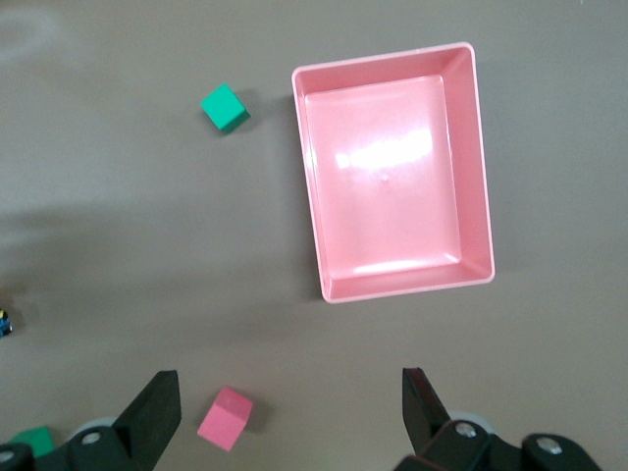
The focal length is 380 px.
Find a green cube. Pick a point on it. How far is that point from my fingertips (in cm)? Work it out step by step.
Where the fingertips would meet: pixel (291, 375), depth: about 16.4 cm
Green cube: pixel (223, 107), depth: about 55.5 cm
Forward = object depth - fingertip depth = 55.5 - 16.4 = 39.1 cm
Right of the fingertips: about -12.6 cm
Down from the fingertips: about -25.0 cm
Straight-line distance = sqrt(forward^2 + right^2 + down^2) = sqrt(39.1^2 + (-12.6)^2 + (-25.0)^2) = 48.1 cm
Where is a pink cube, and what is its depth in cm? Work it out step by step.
Position in the image: (226, 421)
Edges: (210, 409), (244, 428)
Size in the image = sqrt((244 - 210)^2 + (428 - 409)^2) = 39 px
Real size: about 6.1 cm
Distance from the camera = focal length * real size / size in the image = 380 * 6.1 / 39 = 59.4 cm
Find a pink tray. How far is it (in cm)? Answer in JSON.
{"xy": [391, 128], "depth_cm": 60.0}
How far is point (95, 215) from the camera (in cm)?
63.0
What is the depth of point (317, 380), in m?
0.654
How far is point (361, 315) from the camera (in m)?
0.638
